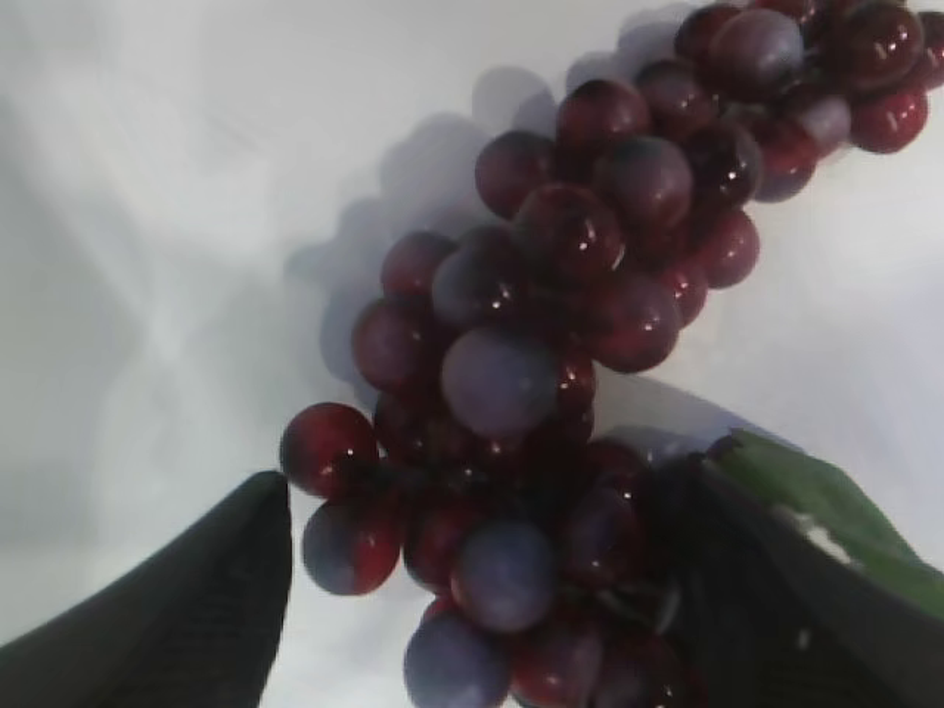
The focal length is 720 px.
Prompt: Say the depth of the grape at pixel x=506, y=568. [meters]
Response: 0.117

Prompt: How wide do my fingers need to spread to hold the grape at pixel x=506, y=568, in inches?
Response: 0.6

